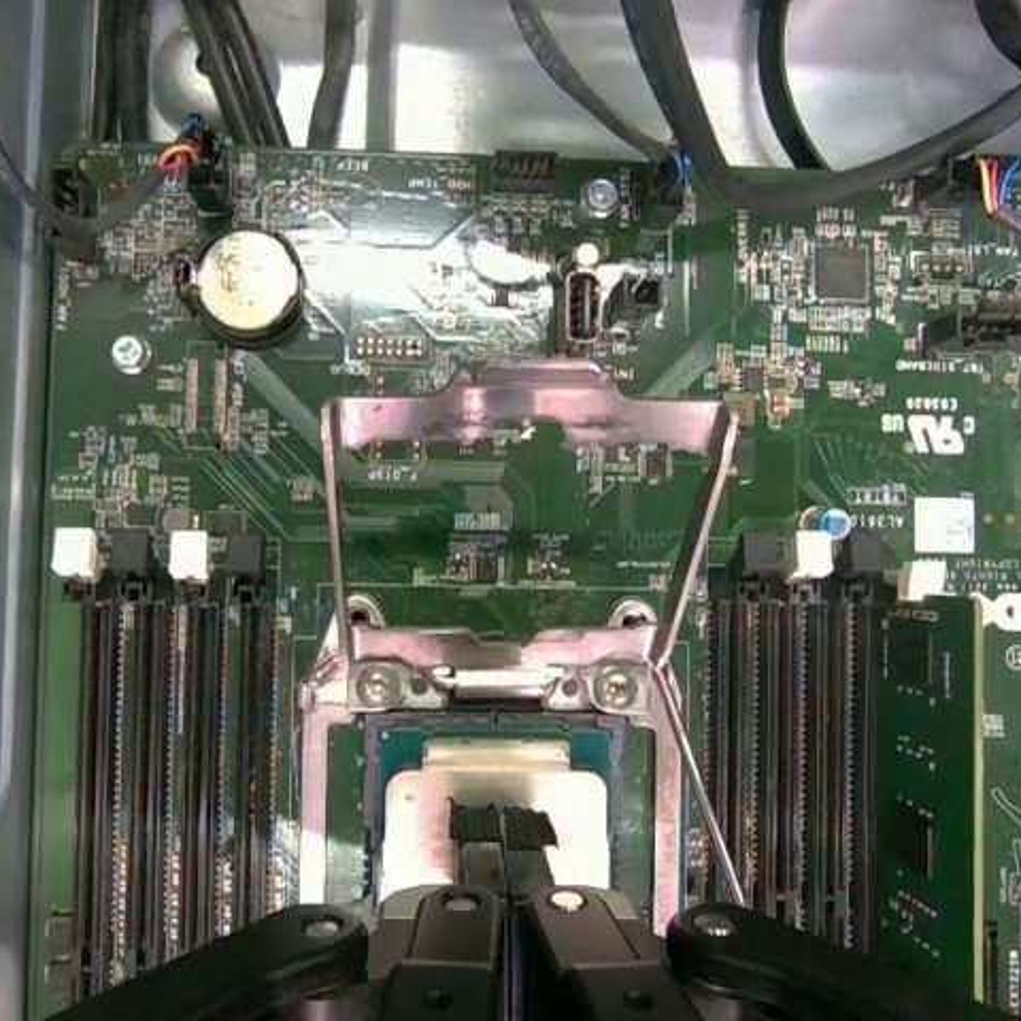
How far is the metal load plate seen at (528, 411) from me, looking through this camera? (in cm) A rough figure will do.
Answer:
about 12 cm
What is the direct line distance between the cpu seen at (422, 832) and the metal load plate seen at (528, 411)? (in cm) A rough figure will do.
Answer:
about 9 cm
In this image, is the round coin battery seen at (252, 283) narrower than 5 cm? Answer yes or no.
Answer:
yes
